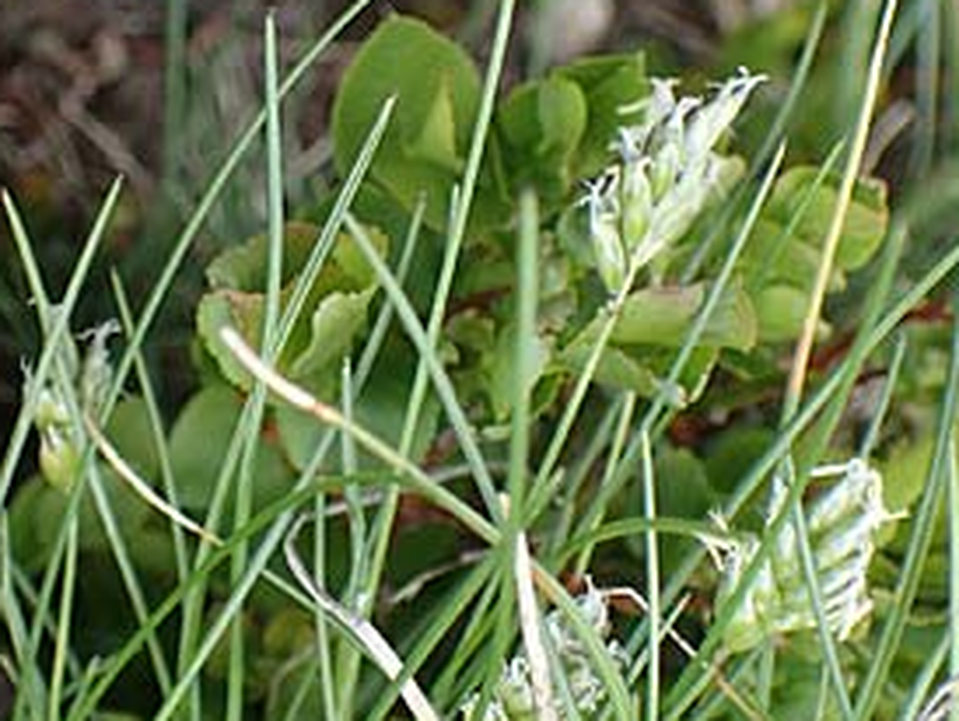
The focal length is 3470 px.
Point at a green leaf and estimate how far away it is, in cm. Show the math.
Position in the image: (414, 113)
Opposite edges: (404, 15), (432, 225)
Size in the image = √((432 − 404)² + (225 − 15)²) = 212 px
Actual size ≈ 1.4 cm
Distance from the camera = focal length × actual size / size in the image = 3470 × 1.4 / 212 = 22.9 cm
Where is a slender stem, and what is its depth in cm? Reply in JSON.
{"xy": [495, 71], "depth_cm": 20.6}
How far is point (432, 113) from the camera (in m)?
0.23
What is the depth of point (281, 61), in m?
0.34
